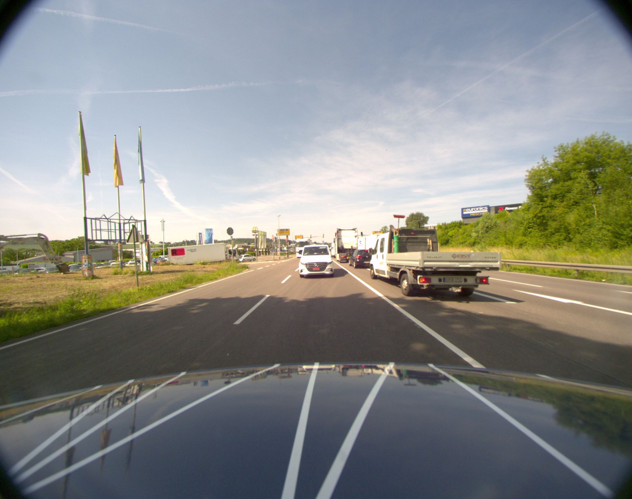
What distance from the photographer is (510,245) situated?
30.4m

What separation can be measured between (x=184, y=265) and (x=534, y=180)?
5218cm

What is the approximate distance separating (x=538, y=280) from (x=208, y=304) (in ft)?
51.3

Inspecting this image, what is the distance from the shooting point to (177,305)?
7.40 meters

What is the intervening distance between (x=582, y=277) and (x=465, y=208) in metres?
68.8

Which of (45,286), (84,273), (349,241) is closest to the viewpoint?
(45,286)

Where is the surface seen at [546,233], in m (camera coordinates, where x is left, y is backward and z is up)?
(-25.96, -25.10, 2.07)

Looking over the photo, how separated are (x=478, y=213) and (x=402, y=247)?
248 ft

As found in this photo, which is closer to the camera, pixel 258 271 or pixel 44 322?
pixel 44 322

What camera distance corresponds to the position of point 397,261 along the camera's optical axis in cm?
740

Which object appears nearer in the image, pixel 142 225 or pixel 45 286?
pixel 45 286

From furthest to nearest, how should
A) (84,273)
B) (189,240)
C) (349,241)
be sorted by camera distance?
(189,240) > (349,241) > (84,273)

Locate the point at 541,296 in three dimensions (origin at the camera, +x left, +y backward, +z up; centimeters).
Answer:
(-770, -764, -154)

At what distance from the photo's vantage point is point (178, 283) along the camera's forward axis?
11420mm

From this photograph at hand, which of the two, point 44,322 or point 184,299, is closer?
point 44,322

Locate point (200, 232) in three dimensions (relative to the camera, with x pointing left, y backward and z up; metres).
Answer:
(33.56, -63.55, 5.56)

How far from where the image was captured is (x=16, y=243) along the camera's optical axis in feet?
51.9

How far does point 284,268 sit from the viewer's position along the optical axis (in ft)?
67.7

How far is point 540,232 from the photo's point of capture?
28.7 m

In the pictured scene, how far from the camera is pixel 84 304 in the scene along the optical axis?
697 cm

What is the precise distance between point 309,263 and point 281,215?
33.9 meters

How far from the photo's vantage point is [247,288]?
33.6ft

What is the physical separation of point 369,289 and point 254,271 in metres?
12.0
